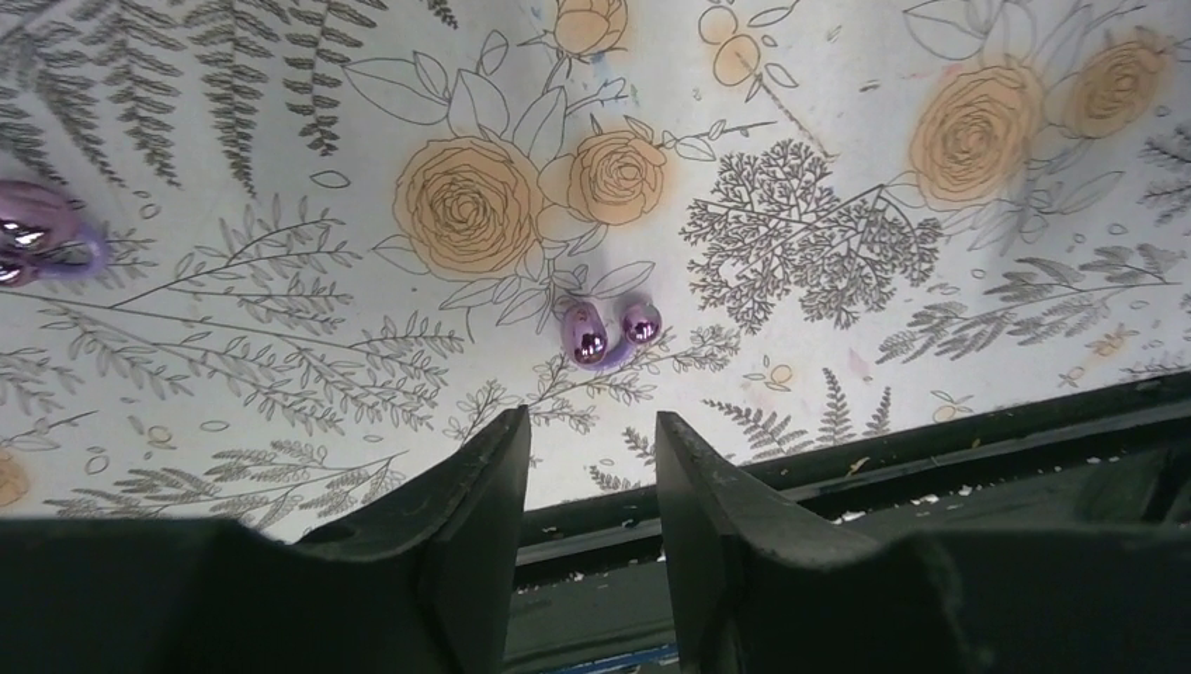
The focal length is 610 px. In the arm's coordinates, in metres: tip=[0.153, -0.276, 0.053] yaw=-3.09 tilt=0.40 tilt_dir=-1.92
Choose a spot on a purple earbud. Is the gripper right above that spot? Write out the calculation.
Purple earbud: at (593, 354)
Spot straight below the gripper: (570, 345)
Offset right in the picture ≈ 0.007 m
Offset up in the picture ≈ -0.003 m
Picture right, in the arm's axes = (cos(yaw), sin(yaw)) = (cos(-3.09), sin(-3.09)) = (-0.999, -0.052)
Picture up, in the arm's axes = (-sin(yaw), cos(yaw)) = (0.052, -0.999)
Move = offset right × picture right + offset up × picture up = 0.007 × (-0.999, -0.052) + (-0.003) × (0.052, -0.999) = (-0.007, 0.003) m
Goal = tip + move = (0.153, -0.276) + (-0.007, 0.003) = (0.146, -0.273) m
Distance to move = √((-0.007)² + 0.003²) = 0.008 m
Lined up (within 0.02 m)? 0.008 < 0.02, so yes
